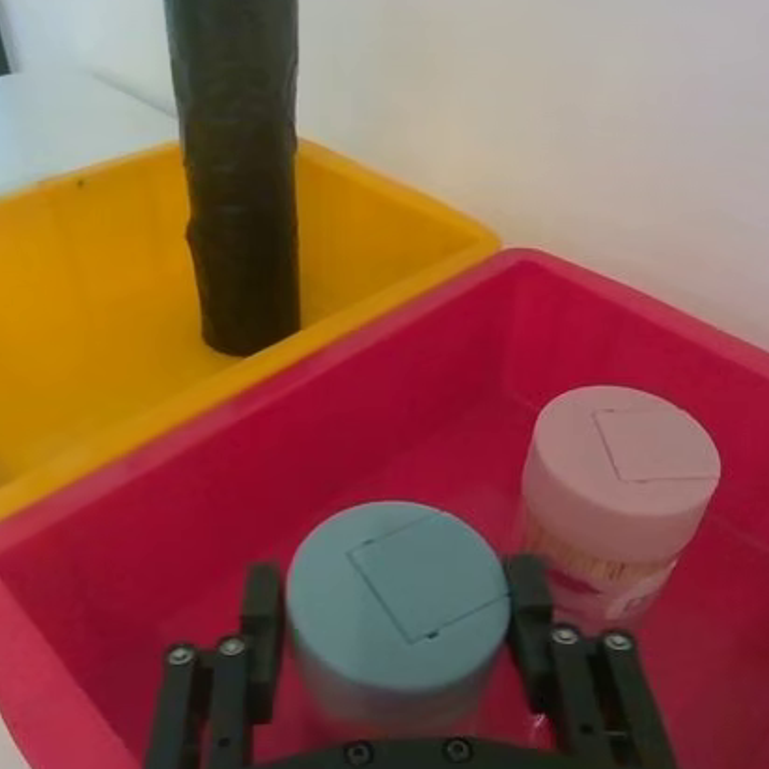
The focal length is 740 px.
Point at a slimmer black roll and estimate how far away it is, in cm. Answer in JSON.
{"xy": [232, 19], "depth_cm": 24.9}
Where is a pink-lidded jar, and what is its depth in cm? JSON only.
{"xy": [622, 467], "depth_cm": 19.4}
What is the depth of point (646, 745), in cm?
12.3
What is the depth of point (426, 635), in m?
0.160
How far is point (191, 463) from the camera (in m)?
0.219
